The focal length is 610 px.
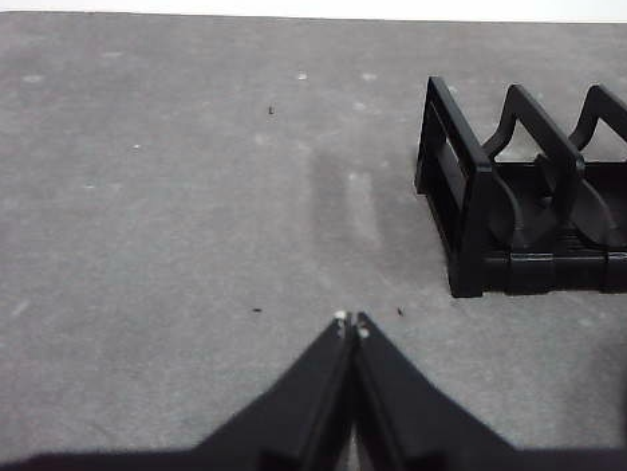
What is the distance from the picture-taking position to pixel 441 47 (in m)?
0.65

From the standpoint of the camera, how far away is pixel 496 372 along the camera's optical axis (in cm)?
27.9

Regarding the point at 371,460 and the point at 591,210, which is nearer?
the point at 371,460

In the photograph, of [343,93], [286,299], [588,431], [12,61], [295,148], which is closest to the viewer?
[588,431]

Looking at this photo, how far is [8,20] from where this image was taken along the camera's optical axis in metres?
0.68

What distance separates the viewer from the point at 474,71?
1.953ft

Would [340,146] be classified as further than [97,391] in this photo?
Yes

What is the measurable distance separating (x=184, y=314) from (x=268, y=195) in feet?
0.39

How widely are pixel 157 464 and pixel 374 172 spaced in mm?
379

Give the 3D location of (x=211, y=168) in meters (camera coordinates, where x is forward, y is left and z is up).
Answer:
(0.422, 0.070, 0.046)

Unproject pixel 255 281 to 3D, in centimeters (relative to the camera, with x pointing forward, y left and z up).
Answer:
(32.7, 3.1, -2.4)

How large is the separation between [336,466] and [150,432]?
16.4 cm

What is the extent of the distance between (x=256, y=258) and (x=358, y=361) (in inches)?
9.40

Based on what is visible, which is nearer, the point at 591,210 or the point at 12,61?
the point at 591,210

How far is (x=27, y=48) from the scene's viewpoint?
604 millimetres

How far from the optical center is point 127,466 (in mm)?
58

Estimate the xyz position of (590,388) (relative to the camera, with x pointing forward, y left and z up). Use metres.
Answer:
(0.272, -0.125, -0.069)

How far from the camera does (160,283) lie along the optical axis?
0.32m

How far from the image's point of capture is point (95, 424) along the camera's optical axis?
0.832 ft

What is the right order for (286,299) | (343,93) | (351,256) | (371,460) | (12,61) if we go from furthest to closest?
(12,61) > (343,93) > (351,256) > (286,299) > (371,460)

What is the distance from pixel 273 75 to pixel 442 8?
0.964 ft

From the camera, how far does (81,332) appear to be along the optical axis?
0.966 ft

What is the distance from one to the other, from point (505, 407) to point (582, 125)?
0.708 ft
